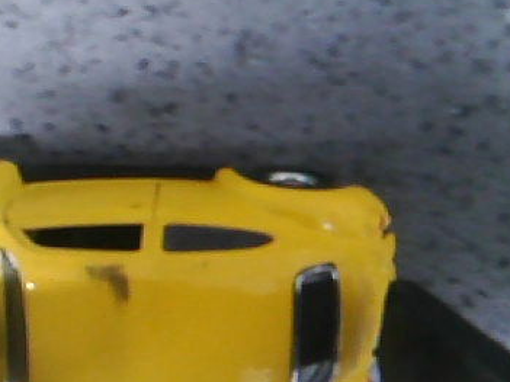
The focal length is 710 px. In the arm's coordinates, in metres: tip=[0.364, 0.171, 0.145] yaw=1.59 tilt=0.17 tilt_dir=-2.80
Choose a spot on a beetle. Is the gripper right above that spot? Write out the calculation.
Beetle: pixel (131, 299)
Where the gripper would land: (189, 346)
Offset right in the image ≈ -0.009 m
Offset up in the image ≈ 0.010 m
Image right, in the arm's axes = (cos(yaw), sin(yaw)) = (cos(1.59), sin(1.59)) = (-0.019, 1.000)
Image up, in the arm's axes = (-sin(yaw), cos(yaw)) = (-1.000, -0.019)
Move = offset right × image right + offset up × image up = -0.009 × (-0.019, 1.000) + 0.010 × (-1.000, -0.019) = (-0.010, -0.009) m
Goal = tip + move = (0.364, 0.171) + (-0.010, -0.009) = (0.354, 0.162) m
Distance to move = √((-0.010)² + (-0.009)²) = 0.013 m
Lined up (within 0.02 m)? 0.013 < 0.02, so yes
